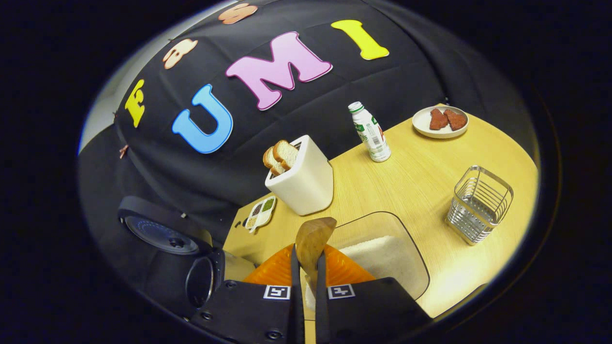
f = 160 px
- How far does the camera sit from the wooden spoon at pixel [312, 241] in cm? Roughly is fine. Tell me briefly.
- The wooden spoon at pixel [312, 241] sits 11 cm from the camera.
- Measure the straight-line distance from point [342, 106] to point [397, 130]. [cm] Roughly is fine. Tell me briefly.
- Going straight from point [342, 106] to point [397, 130] covers 24 cm.
- Report the depth value at point [209, 136]. [cm] Roughly is fine. Tell me briefly.
- Along the camera's viewing axis, point [209, 136] is 60 cm out.
- Please tell me the depth of point [276, 249] as seen from the camera. [cm] Roughly is fine. Tell me briefly.
- The z-distance from the camera to point [276, 249] is 37 cm.
- what is distance between the wooden spoon at pixel [312, 241] and point [276, 249]
[cm] Roughly is fine. Tell me briefly.
- The straight-line distance between the wooden spoon at pixel [312, 241] and point [276, 249] is 33 cm.
